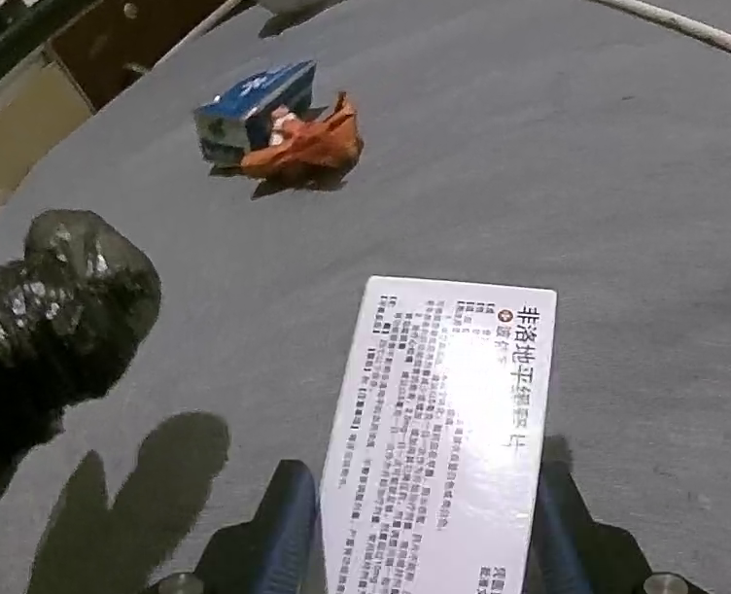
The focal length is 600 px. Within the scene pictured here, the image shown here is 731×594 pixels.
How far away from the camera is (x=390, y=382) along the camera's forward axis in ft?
0.418

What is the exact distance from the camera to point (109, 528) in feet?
0.730

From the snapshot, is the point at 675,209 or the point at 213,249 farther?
the point at 213,249

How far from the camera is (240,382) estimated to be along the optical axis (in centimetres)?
24.7

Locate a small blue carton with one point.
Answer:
[255, 110]

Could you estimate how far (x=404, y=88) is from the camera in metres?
0.365

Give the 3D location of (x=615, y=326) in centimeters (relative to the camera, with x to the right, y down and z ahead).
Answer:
(8.2, 0.9, 18.5)

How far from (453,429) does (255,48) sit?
0.564 meters

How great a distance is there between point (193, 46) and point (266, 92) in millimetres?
454

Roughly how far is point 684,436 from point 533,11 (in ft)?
1.103

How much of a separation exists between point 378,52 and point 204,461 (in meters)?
0.330

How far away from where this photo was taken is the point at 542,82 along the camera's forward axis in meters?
0.305

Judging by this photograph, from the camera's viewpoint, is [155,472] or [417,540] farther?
[155,472]

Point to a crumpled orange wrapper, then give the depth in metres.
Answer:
(313, 144), 0.314 metres

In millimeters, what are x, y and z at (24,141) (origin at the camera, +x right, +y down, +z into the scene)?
(-452, -205, 677)

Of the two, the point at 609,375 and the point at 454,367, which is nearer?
the point at 454,367

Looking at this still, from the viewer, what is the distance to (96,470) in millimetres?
251

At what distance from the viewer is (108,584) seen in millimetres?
203

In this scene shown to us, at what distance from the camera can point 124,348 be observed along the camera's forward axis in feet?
0.564
